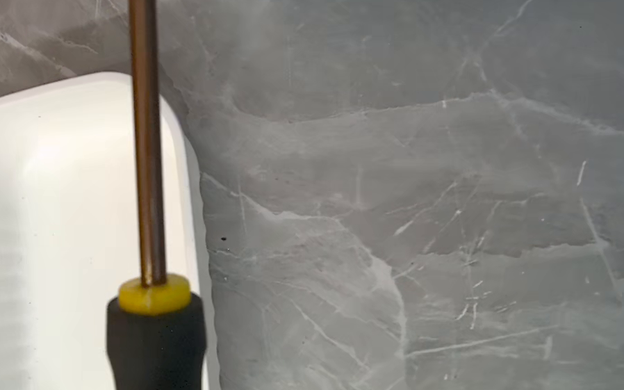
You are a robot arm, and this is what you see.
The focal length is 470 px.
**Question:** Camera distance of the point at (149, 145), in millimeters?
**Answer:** 83

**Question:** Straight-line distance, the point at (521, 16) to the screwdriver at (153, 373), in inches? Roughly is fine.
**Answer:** 11

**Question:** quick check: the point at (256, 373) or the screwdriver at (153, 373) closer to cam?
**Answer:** screwdriver at (153, 373)

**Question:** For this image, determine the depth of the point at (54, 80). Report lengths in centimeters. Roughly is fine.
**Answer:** 31

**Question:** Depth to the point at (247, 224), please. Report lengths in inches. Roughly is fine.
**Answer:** 11

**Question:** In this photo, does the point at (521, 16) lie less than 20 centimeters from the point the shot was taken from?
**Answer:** No.

